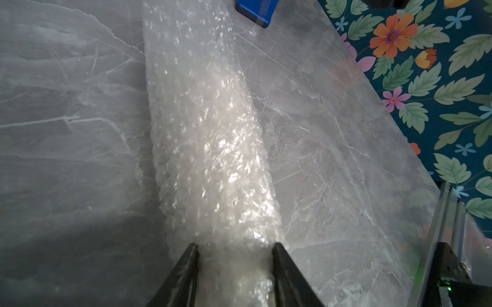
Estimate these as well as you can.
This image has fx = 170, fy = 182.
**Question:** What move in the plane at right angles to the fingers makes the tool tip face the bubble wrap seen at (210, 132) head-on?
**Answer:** left by 1.7cm, then up by 5.2cm

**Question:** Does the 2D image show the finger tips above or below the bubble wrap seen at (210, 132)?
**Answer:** below

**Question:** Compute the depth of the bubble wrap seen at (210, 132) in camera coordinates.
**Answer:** approximately 10.3cm

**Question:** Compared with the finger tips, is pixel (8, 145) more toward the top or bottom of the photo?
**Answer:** top

